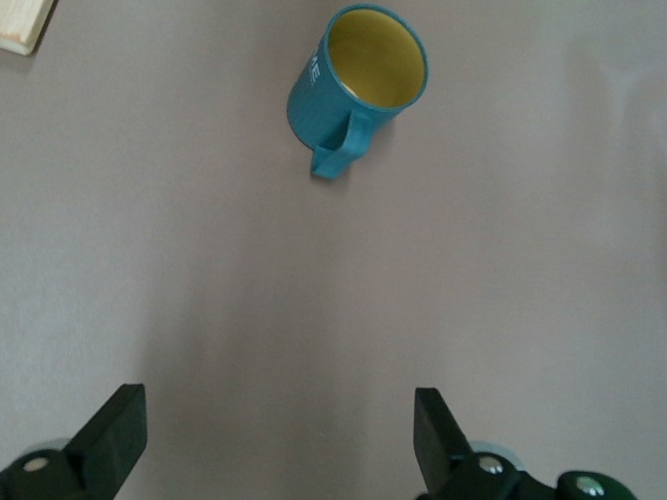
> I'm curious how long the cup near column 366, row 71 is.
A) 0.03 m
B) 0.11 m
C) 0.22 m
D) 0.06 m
B
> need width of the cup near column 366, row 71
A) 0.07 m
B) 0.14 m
A
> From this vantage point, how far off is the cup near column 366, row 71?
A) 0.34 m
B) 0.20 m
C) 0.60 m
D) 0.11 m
A
